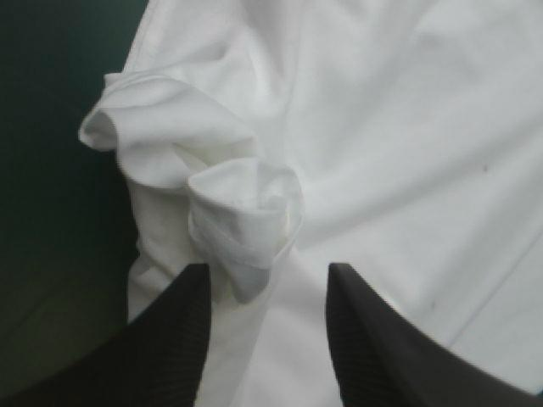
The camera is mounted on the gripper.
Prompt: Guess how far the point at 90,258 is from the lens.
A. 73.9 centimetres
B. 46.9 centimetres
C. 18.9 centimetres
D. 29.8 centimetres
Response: C

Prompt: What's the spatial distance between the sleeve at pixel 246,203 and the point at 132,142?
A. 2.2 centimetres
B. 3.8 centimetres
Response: B

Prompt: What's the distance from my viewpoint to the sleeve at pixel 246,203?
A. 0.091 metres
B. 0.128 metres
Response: B

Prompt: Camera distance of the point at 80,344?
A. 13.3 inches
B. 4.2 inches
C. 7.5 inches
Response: C

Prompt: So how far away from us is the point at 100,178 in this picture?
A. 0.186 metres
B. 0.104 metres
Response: A

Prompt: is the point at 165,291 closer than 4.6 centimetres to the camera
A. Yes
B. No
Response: B

